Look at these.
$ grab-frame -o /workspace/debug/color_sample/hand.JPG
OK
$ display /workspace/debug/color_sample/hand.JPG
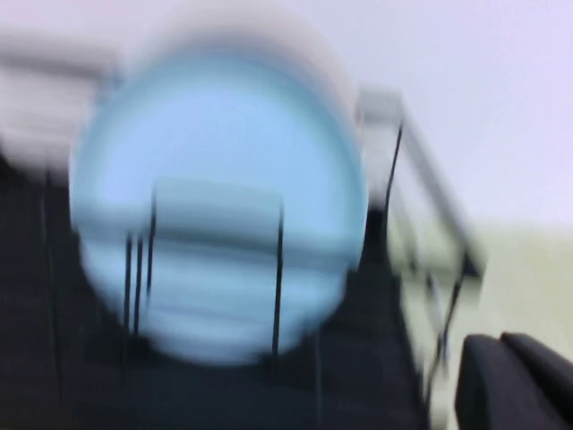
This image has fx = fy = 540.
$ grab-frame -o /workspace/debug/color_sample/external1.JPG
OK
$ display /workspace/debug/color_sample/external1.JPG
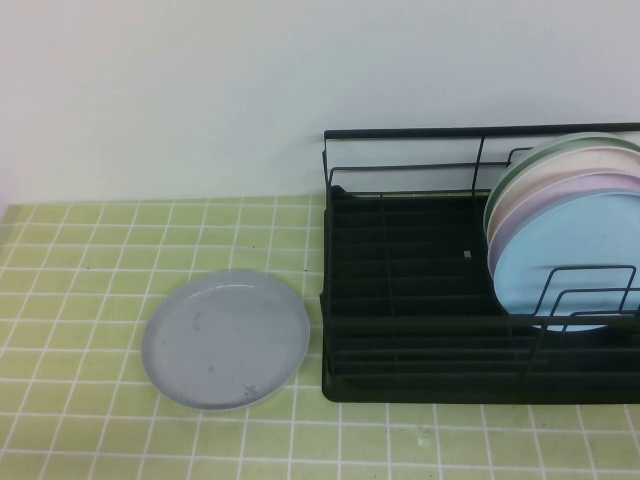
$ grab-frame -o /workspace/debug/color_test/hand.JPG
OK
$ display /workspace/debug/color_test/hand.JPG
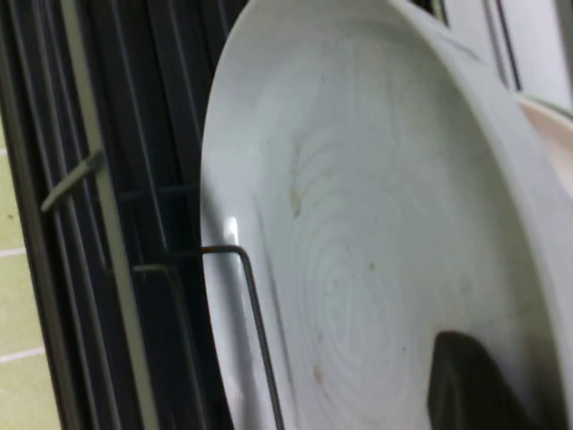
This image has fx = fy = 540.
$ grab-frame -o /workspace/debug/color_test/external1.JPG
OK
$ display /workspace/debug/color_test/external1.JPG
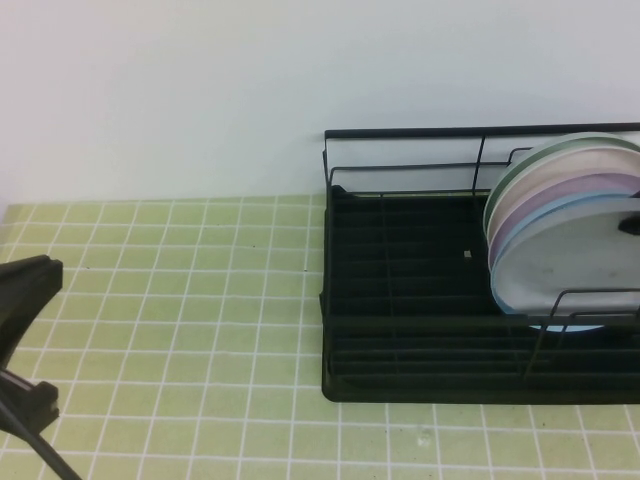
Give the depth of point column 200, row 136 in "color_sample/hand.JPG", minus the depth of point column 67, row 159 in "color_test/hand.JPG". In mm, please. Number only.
82
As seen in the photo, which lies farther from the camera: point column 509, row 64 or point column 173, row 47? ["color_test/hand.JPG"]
point column 509, row 64
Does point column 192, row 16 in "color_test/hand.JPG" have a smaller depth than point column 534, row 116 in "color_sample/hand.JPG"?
yes
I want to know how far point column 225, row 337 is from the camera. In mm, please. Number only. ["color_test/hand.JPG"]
223
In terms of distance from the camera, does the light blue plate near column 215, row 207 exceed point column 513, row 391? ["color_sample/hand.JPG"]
yes
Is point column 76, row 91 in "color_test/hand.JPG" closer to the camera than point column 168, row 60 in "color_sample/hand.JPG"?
yes
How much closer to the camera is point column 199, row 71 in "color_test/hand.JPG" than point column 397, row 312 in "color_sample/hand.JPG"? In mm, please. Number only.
125
